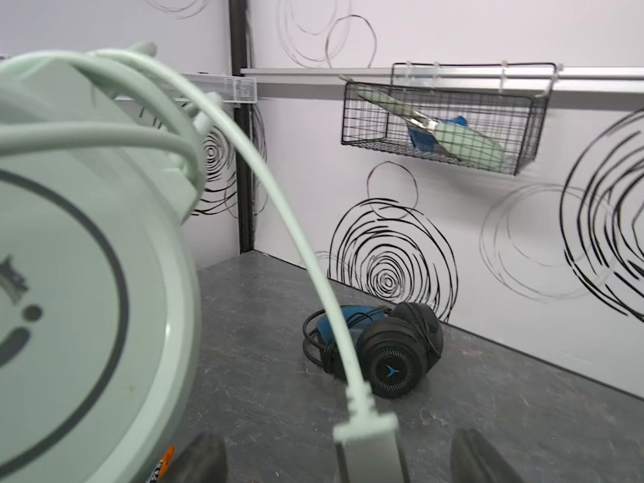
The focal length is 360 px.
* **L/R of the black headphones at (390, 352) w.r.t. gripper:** right
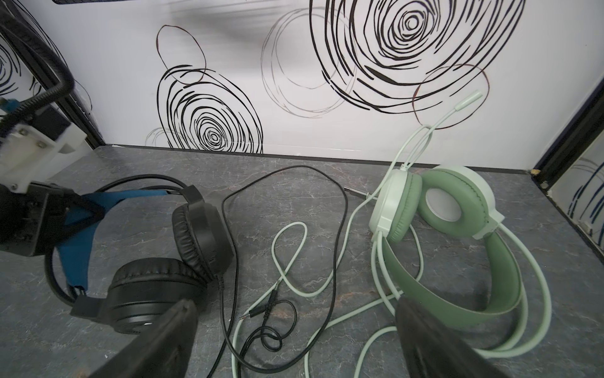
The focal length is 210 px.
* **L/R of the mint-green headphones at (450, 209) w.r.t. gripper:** right
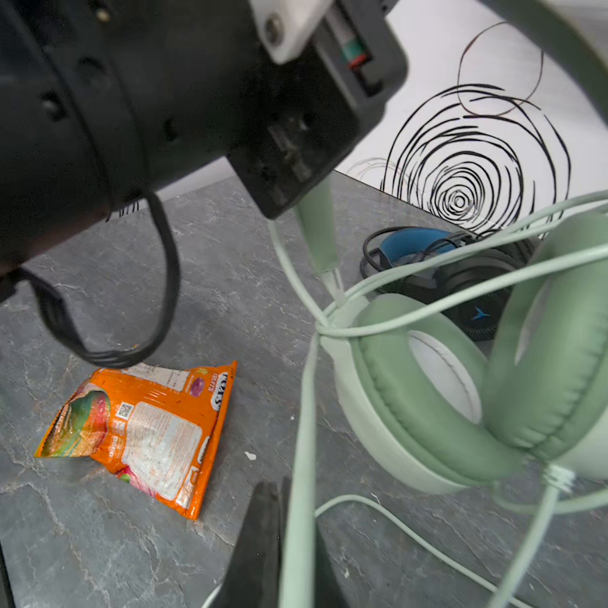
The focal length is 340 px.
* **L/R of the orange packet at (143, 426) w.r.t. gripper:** left
